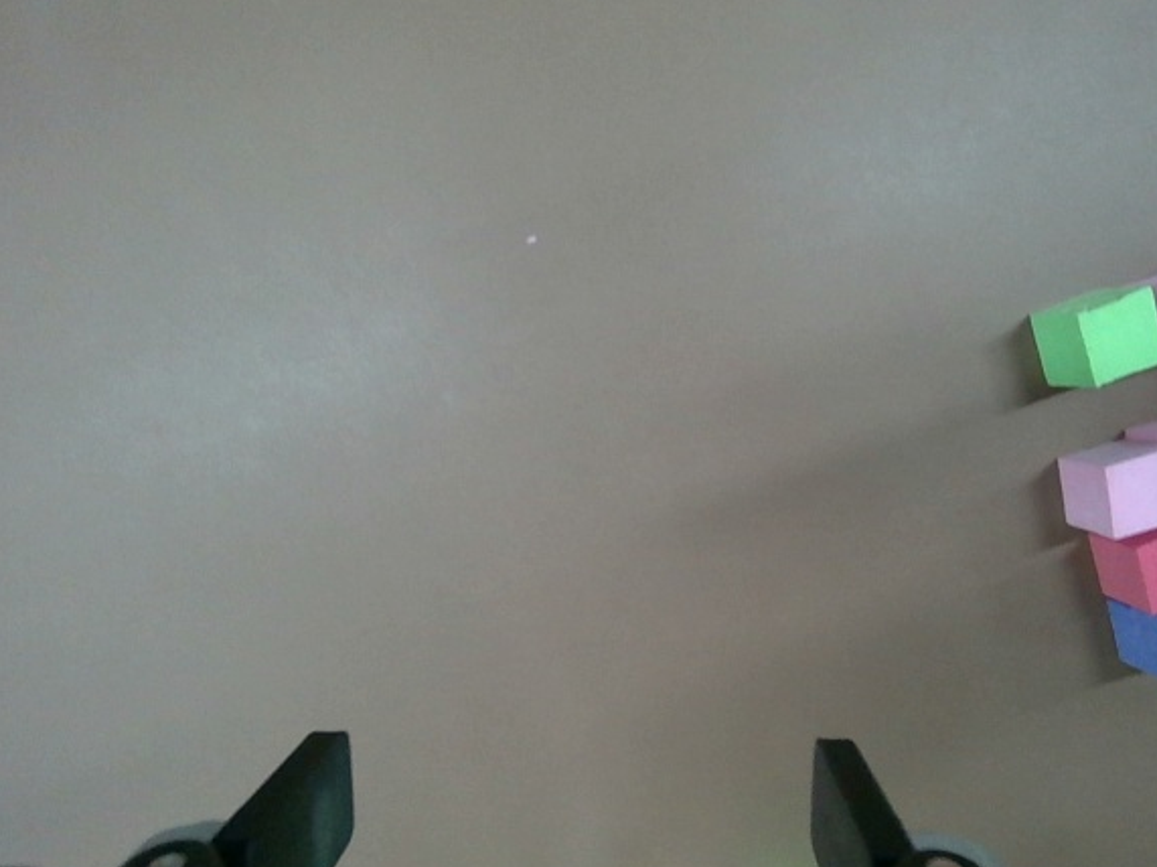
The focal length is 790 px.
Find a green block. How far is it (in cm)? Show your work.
Position in the image: (1099, 339)
Endpoints: (1088, 295), (1112, 379)
Apparent span = sqrt((1112 - 1088)**2 + (379 - 295)**2) = 87 px
True span ~ 6.7 cm
Distance = focal length * true span / apparent span = 790 * 6.7 / 87 = 60.8 cm
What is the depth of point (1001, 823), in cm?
70.1
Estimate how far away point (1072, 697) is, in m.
0.689
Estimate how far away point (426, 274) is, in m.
0.583
